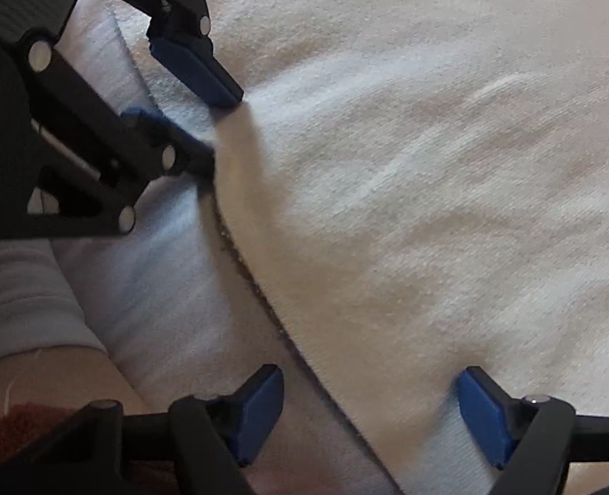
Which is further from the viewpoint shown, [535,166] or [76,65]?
[76,65]

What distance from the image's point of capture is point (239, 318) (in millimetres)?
170

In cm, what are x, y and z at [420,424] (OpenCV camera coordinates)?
(3.9, 6.2, 15.2)

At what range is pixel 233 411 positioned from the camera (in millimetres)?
101

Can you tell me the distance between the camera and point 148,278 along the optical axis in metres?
0.179

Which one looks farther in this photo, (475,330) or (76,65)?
(76,65)

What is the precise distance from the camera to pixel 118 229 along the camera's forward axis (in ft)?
0.435

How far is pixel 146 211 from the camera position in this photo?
0.614 ft

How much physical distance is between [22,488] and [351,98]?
17.6 cm

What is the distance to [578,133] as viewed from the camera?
0.589ft

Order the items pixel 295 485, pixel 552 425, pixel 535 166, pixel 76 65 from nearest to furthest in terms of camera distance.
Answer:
pixel 552 425
pixel 295 485
pixel 535 166
pixel 76 65

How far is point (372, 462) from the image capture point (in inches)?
5.98

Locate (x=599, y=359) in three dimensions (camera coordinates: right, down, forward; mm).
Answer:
(112, 43, 149)

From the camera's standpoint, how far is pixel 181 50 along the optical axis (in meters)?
0.152

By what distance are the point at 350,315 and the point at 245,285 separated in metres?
0.041

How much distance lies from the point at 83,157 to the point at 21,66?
0.124 feet

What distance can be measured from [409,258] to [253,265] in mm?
58

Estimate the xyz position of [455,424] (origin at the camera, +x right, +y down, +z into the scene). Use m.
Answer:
(0.052, 0.063, 0.151)

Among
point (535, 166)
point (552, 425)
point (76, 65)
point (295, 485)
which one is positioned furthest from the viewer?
point (76, 65)

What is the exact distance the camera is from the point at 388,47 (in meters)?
0.195

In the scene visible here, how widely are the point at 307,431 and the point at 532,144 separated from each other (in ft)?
0.483

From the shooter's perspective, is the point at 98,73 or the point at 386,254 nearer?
the point at 386,254

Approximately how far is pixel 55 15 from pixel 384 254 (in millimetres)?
134
